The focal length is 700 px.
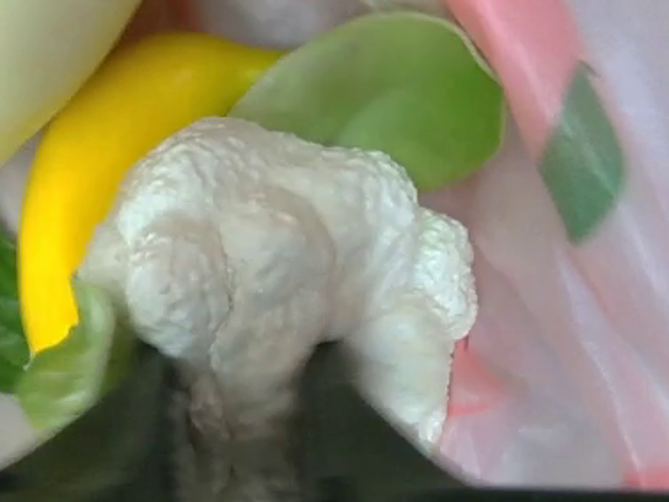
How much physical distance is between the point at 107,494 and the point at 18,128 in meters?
0.110

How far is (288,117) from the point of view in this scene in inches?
6.02

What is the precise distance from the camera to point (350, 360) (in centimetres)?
13.5

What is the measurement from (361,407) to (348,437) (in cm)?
1.2

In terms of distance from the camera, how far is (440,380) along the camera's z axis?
142 millimetres

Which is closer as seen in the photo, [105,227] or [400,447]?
[400,447]

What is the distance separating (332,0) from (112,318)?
10.1 centimetres

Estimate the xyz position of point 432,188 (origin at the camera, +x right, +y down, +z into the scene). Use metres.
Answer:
(0.023, -0.015, 0.170)

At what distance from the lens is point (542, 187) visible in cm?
18.6

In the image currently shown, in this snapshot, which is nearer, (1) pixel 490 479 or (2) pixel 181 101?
(2) pixel 181 101

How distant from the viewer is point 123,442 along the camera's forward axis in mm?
86

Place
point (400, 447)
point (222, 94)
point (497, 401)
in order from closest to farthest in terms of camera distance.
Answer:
point (400, 447), point (222, 94), point (497, 401)

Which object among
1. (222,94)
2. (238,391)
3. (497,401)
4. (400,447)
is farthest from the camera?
(497,401)

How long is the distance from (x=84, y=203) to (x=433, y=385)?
90mm

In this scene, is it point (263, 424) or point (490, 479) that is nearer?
point (263, 424)

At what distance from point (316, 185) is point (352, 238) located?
0.012 m

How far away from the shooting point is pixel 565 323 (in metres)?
0.202

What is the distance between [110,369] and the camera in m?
0.116

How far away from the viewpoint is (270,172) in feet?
0.425

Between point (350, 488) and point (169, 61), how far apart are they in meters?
0.124

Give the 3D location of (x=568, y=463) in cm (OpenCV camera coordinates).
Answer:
(7.3, 6.6, 22.0)

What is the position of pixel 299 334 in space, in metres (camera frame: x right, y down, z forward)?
(-0.006, 0.015, 0.123)

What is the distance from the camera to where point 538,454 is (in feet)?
0.726
